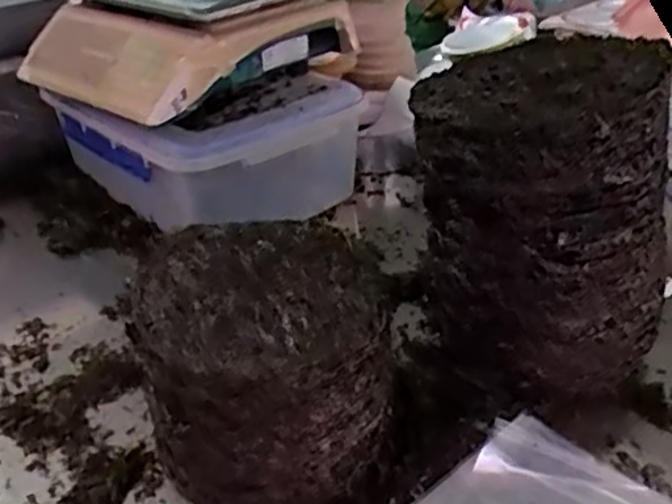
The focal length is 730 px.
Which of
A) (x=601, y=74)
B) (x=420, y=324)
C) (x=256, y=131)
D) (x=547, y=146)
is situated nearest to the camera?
(x=547, y=146)

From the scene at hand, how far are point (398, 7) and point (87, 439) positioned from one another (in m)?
0.881

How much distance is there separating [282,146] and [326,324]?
0.381 metres

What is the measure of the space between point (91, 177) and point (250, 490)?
1.967ft

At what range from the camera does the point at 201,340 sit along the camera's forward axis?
52.0 cm

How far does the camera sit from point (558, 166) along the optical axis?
522mm

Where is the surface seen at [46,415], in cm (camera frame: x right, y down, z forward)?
(-26.0, 14.7, 65.8)

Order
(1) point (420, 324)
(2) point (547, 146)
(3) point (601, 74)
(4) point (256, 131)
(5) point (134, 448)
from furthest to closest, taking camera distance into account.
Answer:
1. (4) point (256, 131)
2. (1) point (420, 324)
3. (5) point (134, 448)
4. (3) point (601, 74)
5. (2) point (547, 146)

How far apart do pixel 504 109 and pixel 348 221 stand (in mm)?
490

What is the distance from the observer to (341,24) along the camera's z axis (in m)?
0.916

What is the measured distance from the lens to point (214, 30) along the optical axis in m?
0.815

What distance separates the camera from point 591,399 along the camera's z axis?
0.650 m

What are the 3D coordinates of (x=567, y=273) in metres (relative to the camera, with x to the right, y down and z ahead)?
(0.180, 0.017, 0.569)

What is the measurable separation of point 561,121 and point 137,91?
0.475 meters

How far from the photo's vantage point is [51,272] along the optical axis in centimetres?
88.8

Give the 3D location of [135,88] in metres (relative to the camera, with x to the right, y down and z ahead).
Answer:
(-0.218, -0.178, 0.800)

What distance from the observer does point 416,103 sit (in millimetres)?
596

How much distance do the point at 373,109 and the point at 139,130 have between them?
1.575 ft

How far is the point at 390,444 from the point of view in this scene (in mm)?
594

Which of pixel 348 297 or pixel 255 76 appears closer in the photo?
pixel 348 297

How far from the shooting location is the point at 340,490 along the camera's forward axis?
0.565m

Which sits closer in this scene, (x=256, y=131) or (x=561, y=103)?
(x=561, y=103)
